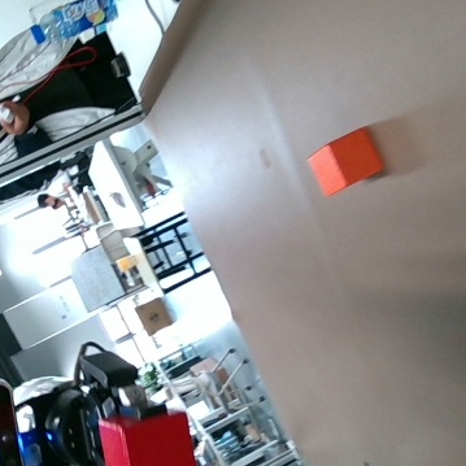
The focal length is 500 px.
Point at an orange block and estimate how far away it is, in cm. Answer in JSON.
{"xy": [348, 159], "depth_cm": 52.5}
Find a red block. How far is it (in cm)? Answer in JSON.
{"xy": [149, 454], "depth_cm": 30.5}
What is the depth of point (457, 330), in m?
0.538
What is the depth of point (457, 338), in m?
0.544
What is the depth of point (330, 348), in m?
0.906
